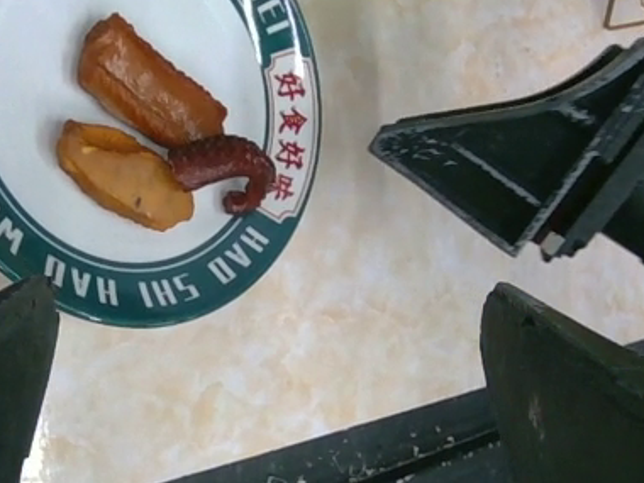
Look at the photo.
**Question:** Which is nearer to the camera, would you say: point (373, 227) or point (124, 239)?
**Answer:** point (124, 239)

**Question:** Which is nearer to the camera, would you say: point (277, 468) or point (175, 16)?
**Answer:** point (175, 16)

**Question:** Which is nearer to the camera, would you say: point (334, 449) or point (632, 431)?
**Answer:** point (632, 431)

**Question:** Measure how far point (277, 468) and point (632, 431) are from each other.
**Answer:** approximately 0.32 meters

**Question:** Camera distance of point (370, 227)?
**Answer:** approximately 0.44 meters

